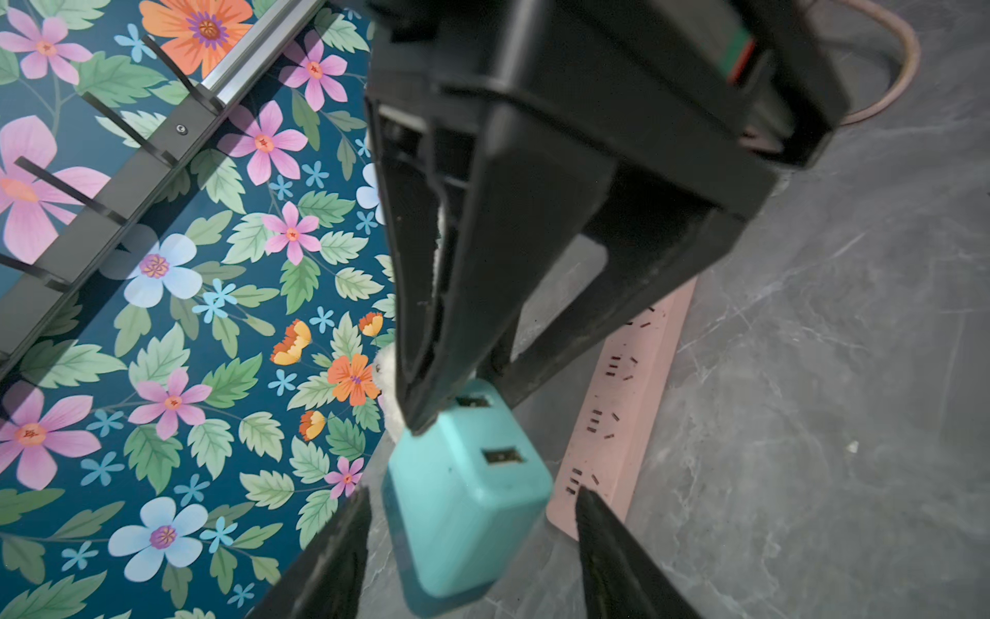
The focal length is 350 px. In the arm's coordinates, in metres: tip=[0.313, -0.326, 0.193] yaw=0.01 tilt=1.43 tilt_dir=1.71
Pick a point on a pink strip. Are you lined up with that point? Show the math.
Pink strip: at (622, 386)
Where the gripper would land if lowered straight down: (479, 506)
Gap right in the picture ~ 0.006 m
Gap up in the picture ~ 0.125 m
Picture right, in the arm's axes = (cos(yaw), sin(yaw)) = (cos(0.01), sin(0.01)) = (1.000, 0.010)
Picture up, in the arm's axes = (-sin(yaw), cos(yaw)) = (-0.010, 1.000)
Move = gap right * picture right + gap up * picture up = 0.006 * (1.000, 0.010) + 0.125 * (-0.010, 1.000) = (0.005, 0.125) m
Target = tip + move = (0.313, -0.326) + (0.005, 0.125) = (0.318, -0.201) m
Length of the move = sqrt(0.005**2 + 0.125**2) = 0.125 m
Lined up (within 0.02 m)? 0.125 >= 0.02, so no
